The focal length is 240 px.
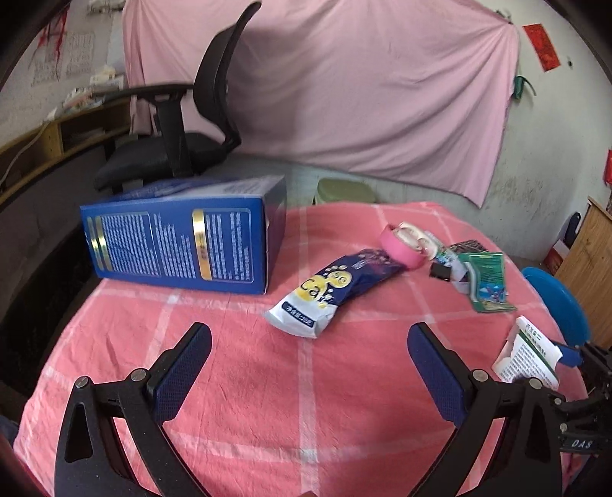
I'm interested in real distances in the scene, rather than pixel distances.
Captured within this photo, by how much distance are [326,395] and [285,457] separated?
0.046 m

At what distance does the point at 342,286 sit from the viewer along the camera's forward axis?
16.7cm

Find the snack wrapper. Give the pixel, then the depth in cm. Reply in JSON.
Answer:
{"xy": [329, 294], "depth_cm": 16.2}

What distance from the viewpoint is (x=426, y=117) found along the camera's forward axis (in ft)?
2.576

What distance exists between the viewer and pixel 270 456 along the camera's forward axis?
0.091m

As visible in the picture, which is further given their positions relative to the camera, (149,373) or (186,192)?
(186,192)

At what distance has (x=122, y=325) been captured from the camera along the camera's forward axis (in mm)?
135

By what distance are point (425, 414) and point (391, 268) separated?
132mm

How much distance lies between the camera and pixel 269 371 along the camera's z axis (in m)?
0.131

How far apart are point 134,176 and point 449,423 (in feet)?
2.392

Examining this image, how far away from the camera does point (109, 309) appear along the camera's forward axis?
0.467ft

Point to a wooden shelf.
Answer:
(57, 134)

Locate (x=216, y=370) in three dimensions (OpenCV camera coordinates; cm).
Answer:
(-5.7, 7.0, 12.7)

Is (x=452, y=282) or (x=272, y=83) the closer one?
(x=452, y=282)

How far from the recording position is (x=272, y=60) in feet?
2.240

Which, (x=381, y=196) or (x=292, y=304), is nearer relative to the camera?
(x=292, y=304)

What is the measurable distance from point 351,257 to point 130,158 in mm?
677

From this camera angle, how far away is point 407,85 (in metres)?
0.720

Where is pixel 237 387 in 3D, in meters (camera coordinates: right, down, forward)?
(-0.042, 0.077, 0.121)
